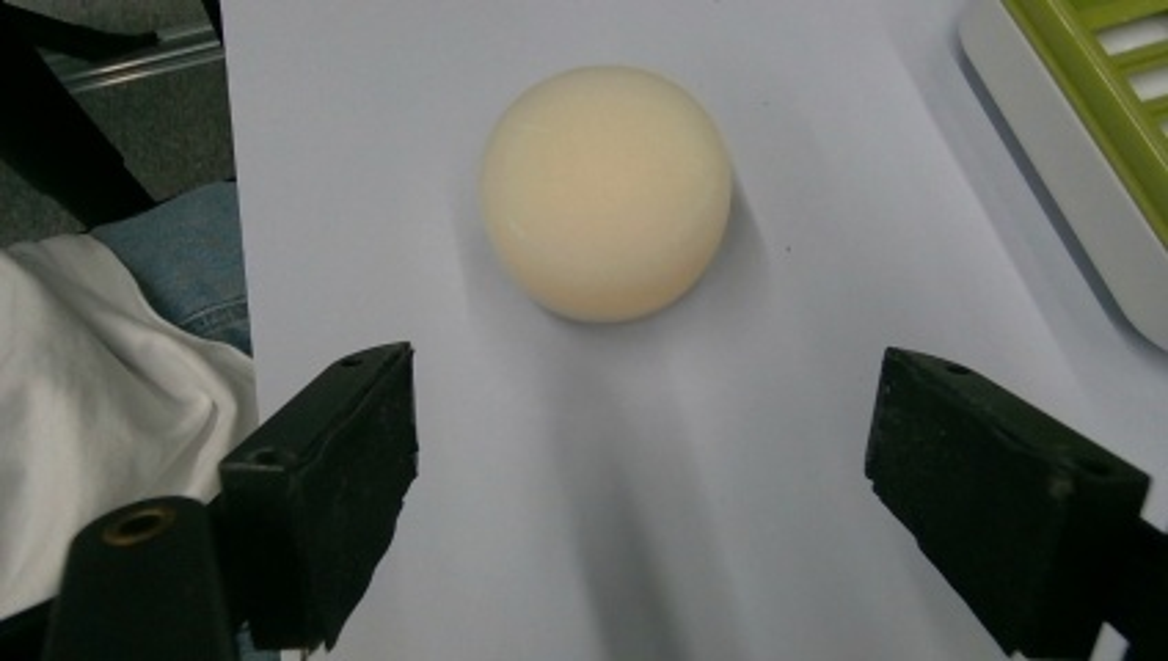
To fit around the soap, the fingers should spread 6.1 centimeters.
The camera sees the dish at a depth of 15.1 centimeters.
